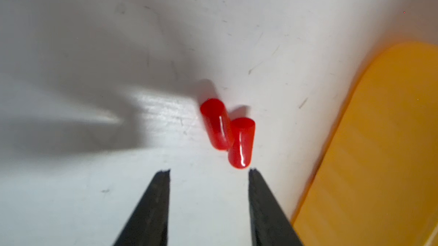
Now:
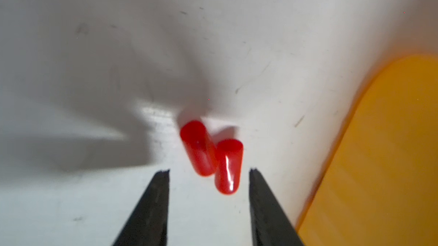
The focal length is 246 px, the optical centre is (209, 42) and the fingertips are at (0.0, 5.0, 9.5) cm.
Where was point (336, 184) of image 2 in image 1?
[336, 163]
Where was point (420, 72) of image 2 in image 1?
[412, 56]
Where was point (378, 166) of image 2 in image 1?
[375, 142]
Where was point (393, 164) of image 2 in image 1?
[389, 140]
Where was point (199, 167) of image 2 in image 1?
[217, 141]
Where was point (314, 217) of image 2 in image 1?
[315, 195]
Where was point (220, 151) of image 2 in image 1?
[234, 128]
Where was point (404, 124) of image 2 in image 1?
[398, 103]
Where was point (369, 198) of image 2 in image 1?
[367, 172]
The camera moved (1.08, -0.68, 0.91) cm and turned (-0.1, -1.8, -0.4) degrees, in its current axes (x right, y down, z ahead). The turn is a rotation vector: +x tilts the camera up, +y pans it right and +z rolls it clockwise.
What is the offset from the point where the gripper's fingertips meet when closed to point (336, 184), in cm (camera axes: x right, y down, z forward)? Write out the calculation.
Same point in image 1: (336, 163)
Lens distortion: small
Without the rotation = (336, 163) rotated by (0.1, 1.8, 0.4) degrees = (345, 165)
Shift in y = 165 − 184 = -19 px
Pixels from centre = 165 − 42 = 123 px
Depth = (focal length × move down − pixels from centre × move ahead) / shift = (246 × (-0.68) − 123 × 0.91) / (-19) = (-167.28 − 111.93) / (-19) = -279.21 / (-19) = 14.7 cm
Right of the camera ≈ 7.6 cm
Down from the camera ≈ 8.0 cm
Offset = (right, down, depth) − fingertips = (7.6, 8.0, 14.7) − (0.0, 5.0, 9.5) = (7.6, 3.0, 5.2) cm
Between the fingers? no
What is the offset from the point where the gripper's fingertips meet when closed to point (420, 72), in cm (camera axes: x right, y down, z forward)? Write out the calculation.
Same point in image 1: (412, 56)
Lens distortion: small, but non-square pixels can throw off triangulation
Depth by eye ≈ 13.2 cm
Right of the camera = (x − centre x) × depth / focal length = (420 − 209) × 13.2 / 246 = 11.3 cm
Down from the camera = (y − centre y) × depth / focal length = (72 − 42) × 13.2 / 246 = 1.6 cm
Offset = (right, down, depth) − fingertips = (11.3, 1.6, 13.2) − (0.0, 5.0, 9.5) = (11.3, -3.4, 3.7) cm
Between the fingers? no
